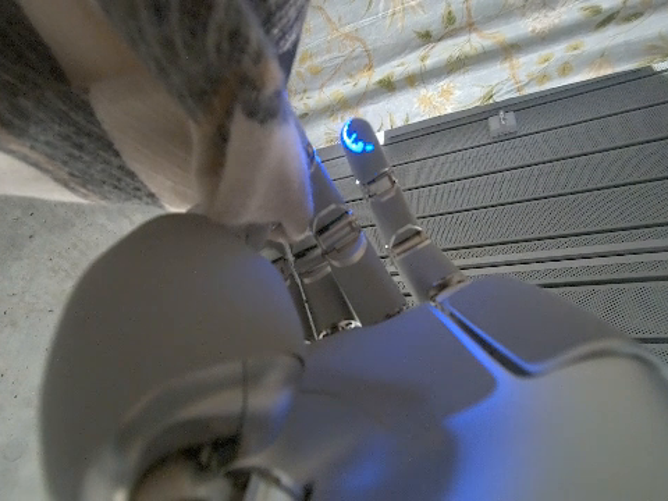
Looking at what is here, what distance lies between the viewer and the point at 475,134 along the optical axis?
72.6 cm

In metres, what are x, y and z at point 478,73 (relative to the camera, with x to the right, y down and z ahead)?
(0.306, -0.350, 0.700)

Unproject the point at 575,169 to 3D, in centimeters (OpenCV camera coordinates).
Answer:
(47.4, -14.7, 65.4)

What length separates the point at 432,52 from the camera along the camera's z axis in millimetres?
691

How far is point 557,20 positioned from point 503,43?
88 millimetres

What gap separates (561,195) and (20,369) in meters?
1.25

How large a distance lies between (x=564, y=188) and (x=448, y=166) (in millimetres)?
218

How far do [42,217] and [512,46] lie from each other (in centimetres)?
118.7

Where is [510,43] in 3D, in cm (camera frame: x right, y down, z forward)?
(35.2, -38.3, 66.3)

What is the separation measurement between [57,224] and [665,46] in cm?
140.0

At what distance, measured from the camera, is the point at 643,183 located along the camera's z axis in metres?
0.62

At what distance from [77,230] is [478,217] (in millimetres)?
1020

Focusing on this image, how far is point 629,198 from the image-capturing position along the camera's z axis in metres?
0.62

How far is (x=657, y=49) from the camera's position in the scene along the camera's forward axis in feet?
2.08

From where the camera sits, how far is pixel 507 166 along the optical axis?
0.69 metres

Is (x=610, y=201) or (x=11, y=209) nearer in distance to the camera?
(x=610, y=201)

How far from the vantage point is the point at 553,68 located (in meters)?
0.68

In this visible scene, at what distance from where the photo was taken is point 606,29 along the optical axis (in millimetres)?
628

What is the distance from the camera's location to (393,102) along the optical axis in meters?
0.75
